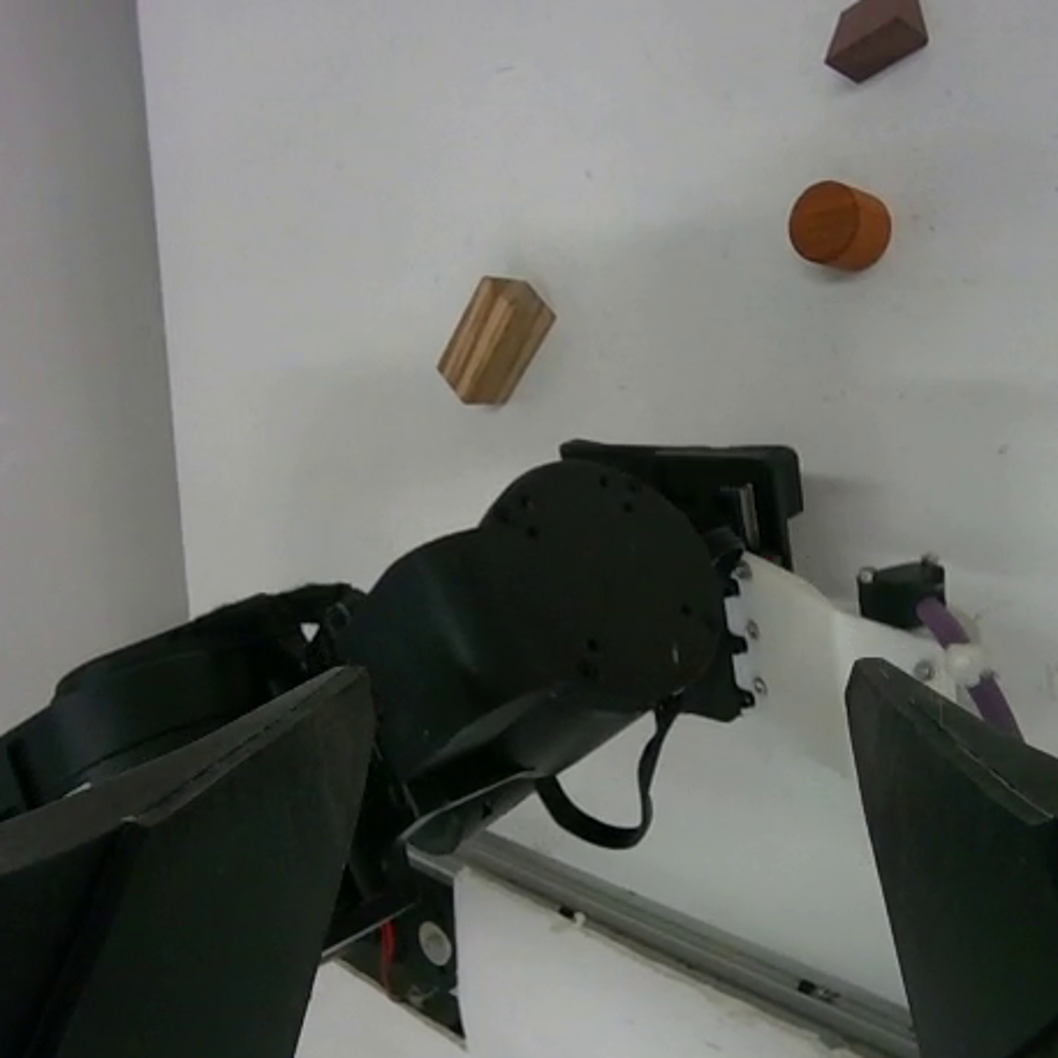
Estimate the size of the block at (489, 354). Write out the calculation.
Physical span ≈ 6.7 cm
Edge pixels: (465, 402), (526, 282)
Span in the image = sqrt((526 - 465)^2 + (402 - 282)^2) = 135 px
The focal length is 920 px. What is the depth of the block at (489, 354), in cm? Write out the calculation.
Distance from the camera = focal length * physical span / span in the image = 920 * 6.7 / 135 = 45.7 cm
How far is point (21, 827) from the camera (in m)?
0.085
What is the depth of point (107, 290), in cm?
76.1
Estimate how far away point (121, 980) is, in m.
0.078
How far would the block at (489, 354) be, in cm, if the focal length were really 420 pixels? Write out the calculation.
Distance from the camera = focal length * physical span / span in the image = 420 * 6.7 / 135 = 20.8 cm
